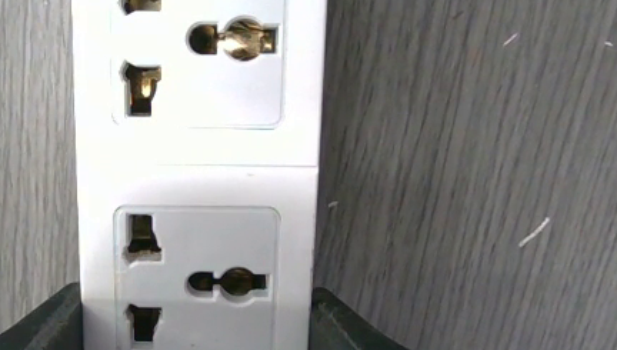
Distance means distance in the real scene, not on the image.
Point [550, 210] from point [16, 185], distance? A rough figure will do. Reply in plain English. Answer: Roughly 6 in.
Between point [472, 133] and point [147, 6], what's the distance? A rough figure will do. Reply in plain English. Answer: About 3 in apart.
Let me know whether point [550, 210] is farther from the camera than 3.4 in. Answer: yes
From where this photo was taken, how far away is point [280, 346]? A rough figure will do. Reply in plain English. Answer: 5 in.
Out of point [293, 250] and point [16, 185], which one is the farther away? Reply in plain English. Answer: Probably point [16, 185].
Point [147, 6] is how far from the camera? A rough figure will do. Reply in plain English. Answer: The camera is 5 in from point [147, 6].
Range to point [469, 242]? A rough figure will do. Reply in plain English. Answer: Roughly 7 in from the viewpoint.
camera to point [472, 133] distance pls
A rough figure will do. Reply in plain English. Answer: I'd say 6 in.
